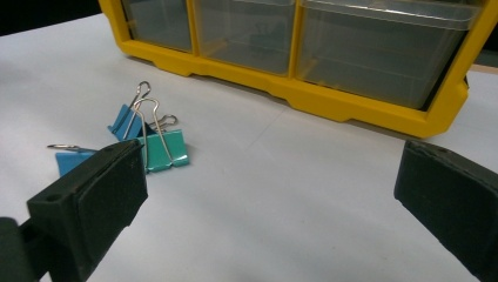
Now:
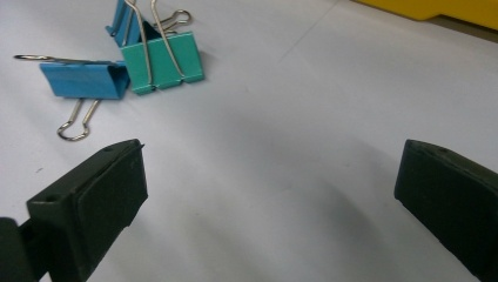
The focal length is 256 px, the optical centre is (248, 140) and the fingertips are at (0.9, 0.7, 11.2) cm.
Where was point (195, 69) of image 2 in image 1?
[182, 156]
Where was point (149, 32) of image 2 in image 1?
[147, 129]
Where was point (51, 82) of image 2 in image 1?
[60, 168]
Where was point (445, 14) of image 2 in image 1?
[355, 118]
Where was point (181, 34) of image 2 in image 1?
[173, 131]
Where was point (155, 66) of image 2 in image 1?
[151, 154]
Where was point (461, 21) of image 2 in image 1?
[365, 122]
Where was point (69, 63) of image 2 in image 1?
[83, 152]
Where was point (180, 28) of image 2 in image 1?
[168, 127]
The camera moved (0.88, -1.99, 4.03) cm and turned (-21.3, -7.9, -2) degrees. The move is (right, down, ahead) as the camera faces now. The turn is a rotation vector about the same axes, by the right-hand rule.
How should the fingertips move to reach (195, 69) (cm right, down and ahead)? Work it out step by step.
Match in image 1: (182, 156)
Lens distortion: small
Without the rotation = (182, 156) rotated by (21.3, 7.9, 2) degrees = (218, 57)
Parallax in x = 218 − 195 = 23 px
Pixels from centre = 218 − 248 = -30 px
Depth = (focal length × move right − pixels from centre × move ahead) / parallax = (256 × 0.88 − (-30) × 4.03) / 23 = (225.28 − (-120.9)) / 23 = 346.18 / 23 = 15.1 cm
Right of the camera = (x − centre x) × depth / focal length = (195 − 248) × 15.1 / 256 = -3.1 cm
Down from the camera = (y − centre y) × depth / focal length = (69 − 140) × 15.1 / 256 = -4.2 cm
From the fingertips = (right, down, depth) − fingertips = (-3.1, -4.2, 15.1) − (0.9, 0.7, 11.2) = (-4.0, -4.9, 3.9) cm
Between the fingers? no
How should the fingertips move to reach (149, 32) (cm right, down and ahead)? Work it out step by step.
Match in image 1: (147, 129)
Lens distortion: small
Without the rotation = (147, 129) rotated by (21.3, 7.9, 2) degrees = (181, 27)
Parallax in x = 181 − 149 = 32 px
Pixels from centre = 181 − 248 = -67 px
Depth = (focal length × move right − pixels from centre × move ahead) / parallax = (256 × 0.88 − (-67) × 4.03) / 32 = (225.28 − (-270.01)) / 32 = 495.29 / 32 = 15.5 cm
Right of the camera = (x − centre x) × depth / focal length = (149 − 248) × 15.5 / 256 = -6.0 cm
Down from the camera = (y − centre y) × depth / focal length = (32 − 140) × 15.5 / 256 = -6.5 cm
From the fingertips = (right, down, depth) − fingertips = (-6.0, -6.5, 15.5) − (0.9, 0.7, 11.2) = (-6.9, -7.2, 4.3) cm
Between the fingers? no
